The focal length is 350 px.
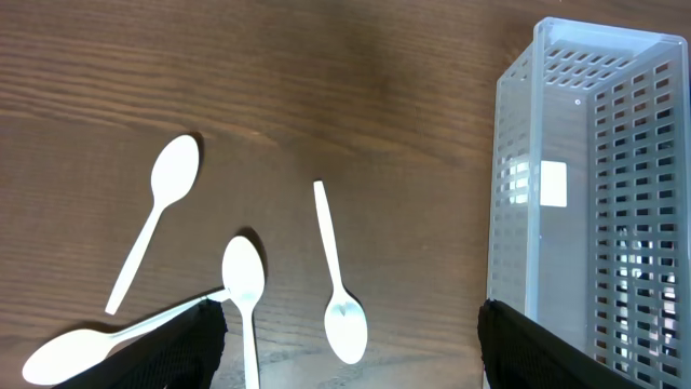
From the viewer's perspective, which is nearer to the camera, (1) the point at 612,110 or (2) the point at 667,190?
(2) the point at 667,190

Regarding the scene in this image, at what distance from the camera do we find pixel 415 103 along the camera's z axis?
0.35 meters

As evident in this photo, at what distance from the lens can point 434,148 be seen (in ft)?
1.14

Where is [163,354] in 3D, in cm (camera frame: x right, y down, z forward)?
(-3.6, 3.1, 6.8)

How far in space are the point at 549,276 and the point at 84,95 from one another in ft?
1.56

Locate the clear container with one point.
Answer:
[584,216]

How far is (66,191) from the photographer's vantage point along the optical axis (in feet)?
1.02

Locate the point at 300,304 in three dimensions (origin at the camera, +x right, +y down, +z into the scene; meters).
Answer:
(-0.043, 0.099, 0.320)

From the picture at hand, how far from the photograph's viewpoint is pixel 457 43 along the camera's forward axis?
364 mm

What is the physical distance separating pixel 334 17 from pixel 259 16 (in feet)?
0.24

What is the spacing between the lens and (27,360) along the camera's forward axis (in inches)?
11.57

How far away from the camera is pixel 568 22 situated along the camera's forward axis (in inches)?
10.76

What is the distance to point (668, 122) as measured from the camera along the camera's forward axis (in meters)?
0.28

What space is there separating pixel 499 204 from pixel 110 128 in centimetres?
36.9

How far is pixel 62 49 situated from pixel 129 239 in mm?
191

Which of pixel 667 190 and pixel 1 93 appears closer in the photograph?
pixel 667 190

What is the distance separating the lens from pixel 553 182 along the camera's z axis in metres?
0.35

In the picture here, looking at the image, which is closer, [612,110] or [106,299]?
[106,299]
